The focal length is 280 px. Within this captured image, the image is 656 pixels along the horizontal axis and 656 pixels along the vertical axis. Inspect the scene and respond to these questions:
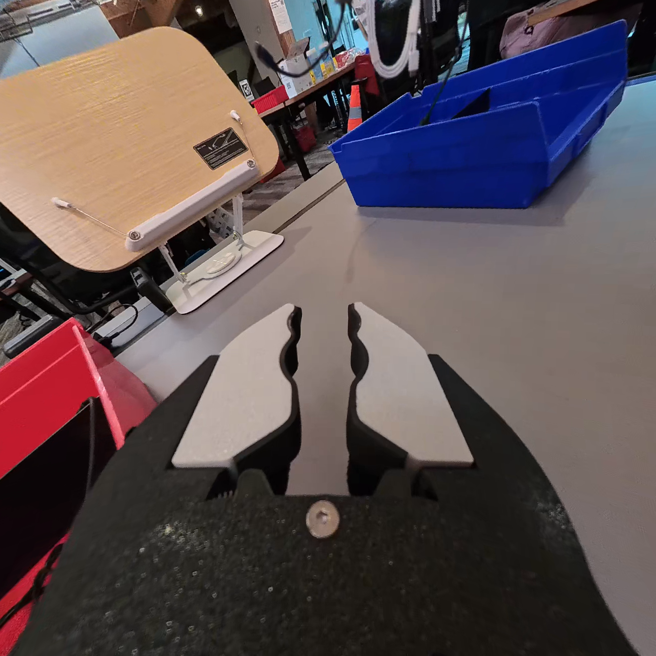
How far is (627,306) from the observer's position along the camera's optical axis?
7.41 inches

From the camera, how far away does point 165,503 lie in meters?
0.06

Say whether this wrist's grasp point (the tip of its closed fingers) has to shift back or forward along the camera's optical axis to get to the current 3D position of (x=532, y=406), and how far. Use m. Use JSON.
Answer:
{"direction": "forward", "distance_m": 0.025}

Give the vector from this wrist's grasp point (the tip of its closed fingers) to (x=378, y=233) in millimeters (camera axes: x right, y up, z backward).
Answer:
(73, 125, -248)

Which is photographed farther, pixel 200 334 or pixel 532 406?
pixel 200 334

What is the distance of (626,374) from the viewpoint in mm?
161

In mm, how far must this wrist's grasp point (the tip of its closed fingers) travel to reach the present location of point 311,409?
116

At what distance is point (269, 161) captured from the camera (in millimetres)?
436

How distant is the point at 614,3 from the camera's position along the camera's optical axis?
1070 millimetres

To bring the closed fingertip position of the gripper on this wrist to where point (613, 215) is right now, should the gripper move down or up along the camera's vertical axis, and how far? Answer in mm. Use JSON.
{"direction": "up", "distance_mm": 91}

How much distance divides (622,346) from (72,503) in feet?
1.37

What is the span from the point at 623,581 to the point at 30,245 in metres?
1.99

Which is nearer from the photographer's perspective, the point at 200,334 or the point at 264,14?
the point at 200,334

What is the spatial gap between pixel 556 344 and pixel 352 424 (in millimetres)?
191

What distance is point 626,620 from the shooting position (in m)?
0.11

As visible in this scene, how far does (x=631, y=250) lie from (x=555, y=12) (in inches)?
62.19

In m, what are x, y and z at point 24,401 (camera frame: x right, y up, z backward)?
(-0.318, -0.077, -0.289)

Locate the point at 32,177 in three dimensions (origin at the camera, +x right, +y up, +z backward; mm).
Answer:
(-345, 175, -321)

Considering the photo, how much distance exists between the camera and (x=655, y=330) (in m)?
0.17

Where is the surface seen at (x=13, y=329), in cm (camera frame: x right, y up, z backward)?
(-410.2, -2.0, -358.6)

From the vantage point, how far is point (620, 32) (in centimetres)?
29.7

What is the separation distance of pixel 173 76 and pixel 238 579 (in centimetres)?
56.6

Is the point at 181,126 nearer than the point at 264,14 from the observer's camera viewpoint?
Yes

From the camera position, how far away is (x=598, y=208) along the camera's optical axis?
0.26m

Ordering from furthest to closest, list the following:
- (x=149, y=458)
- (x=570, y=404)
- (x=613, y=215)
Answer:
1. (x=613, y=215)
2. (x=570, y=404)
3. (x=149, y=458)

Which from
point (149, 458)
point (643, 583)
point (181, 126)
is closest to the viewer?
point (149, 458)

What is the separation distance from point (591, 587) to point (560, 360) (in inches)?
6.93
